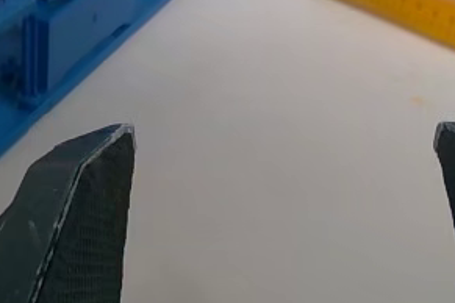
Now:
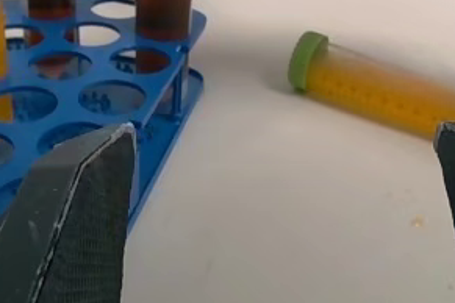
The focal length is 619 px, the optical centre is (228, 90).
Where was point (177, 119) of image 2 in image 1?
out of view
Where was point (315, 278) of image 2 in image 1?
[293, 112]
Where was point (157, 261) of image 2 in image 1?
[137, 73]
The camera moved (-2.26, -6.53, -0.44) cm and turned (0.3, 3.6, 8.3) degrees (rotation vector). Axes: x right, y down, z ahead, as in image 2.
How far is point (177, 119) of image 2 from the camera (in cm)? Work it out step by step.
Match in image 1: out of view, so can't triangulate
Estimated depth ≈ 31.6 cm
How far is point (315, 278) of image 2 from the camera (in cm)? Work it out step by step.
Match in image 1: (293, 112)
Lens distortion: small
Without the rotation = (293, 112) rotated by (-0.3, -3.6, -8.3) degrees = (257, 108)
Parallax in y = 108 - 278 = -170 px
Pixels from centre = 108 - 90 = 18 px
Depth = (focal length · move down - pixels from centre · move ahead) / parallax = (619 · (-6.53) - 18 · (-0.44)) / (-170) = (-4042.07 - (-7.92)) / (-170) = -4034.15 / (-170) = 23.7 cm
